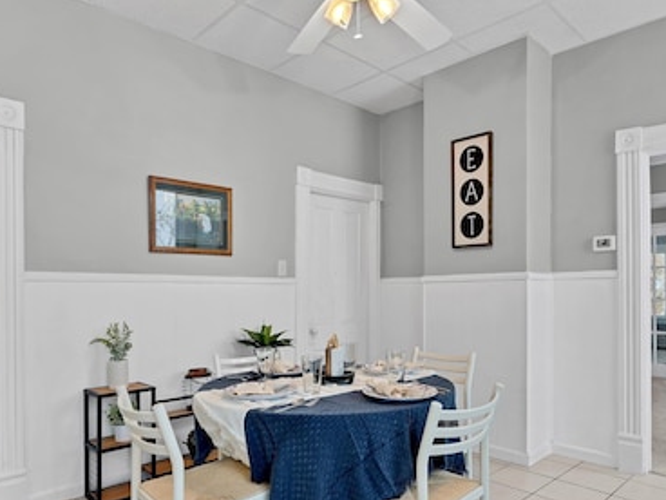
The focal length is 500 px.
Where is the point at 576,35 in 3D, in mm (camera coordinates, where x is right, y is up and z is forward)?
(1683, 1463, 3555)

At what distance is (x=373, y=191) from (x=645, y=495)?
319cm

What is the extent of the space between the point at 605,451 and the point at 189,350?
2974 mm

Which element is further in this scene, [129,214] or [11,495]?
[129,214]

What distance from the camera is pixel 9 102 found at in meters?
2.90

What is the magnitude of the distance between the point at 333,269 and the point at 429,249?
3.06 ft

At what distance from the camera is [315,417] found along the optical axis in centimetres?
176

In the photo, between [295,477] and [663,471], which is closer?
[295,477]

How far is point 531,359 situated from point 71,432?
9.87 ft

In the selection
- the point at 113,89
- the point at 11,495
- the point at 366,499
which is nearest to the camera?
the point at 366,499

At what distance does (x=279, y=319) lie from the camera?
3.98 m

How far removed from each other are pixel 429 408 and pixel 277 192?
2663mm

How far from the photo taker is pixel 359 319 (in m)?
4.70

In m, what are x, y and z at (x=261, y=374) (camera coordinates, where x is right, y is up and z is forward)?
(-0.36, -0.64, 2.53)

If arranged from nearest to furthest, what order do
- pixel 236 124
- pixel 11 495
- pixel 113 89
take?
pixel 11 495 → pixel 113 89 → pixel 236 124

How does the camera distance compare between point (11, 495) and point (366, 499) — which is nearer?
point (366, 499)

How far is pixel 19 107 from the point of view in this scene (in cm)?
293

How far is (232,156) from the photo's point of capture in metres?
3.84

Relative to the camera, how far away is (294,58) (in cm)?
388

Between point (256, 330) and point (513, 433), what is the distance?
6.68 ft

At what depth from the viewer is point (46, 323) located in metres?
2.93

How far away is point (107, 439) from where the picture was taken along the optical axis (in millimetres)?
2994

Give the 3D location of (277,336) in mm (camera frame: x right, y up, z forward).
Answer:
(-414, -660, 3773)
